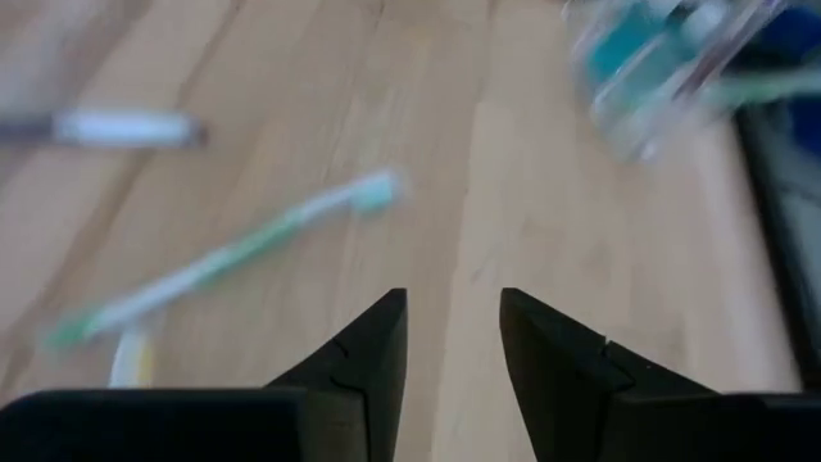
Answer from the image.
In a depth map where nearer surfaces are rendered brighter, which of the cup located at (667, 51) or the green toothbrush located at (231, 257) would appear darker?
the cup
Moving at the same steady speed straight from the camera, which could the gripper reach first, the cup located at (667, 51) or the green toothbrush located at (231, 257)?
the green toothbrush
Which side of the green toothbrush located at (231, 257), left or right, should a spoon go if it must sit between the green toothbrush located at (231, 257) and the cup located at (667, 51) in the picture?
right
In a left-right mirrored copy of the photo, which side of the cup located at (667, 51) is the green toothbrush located at (231, 257) on, right or left?
right
In a NumPy image array indexed as img[row, col] with row 0 at the top, is the row index of the cup located at (667, 51) smaller than that of the green toothbrush located at (231, 257)?
yes
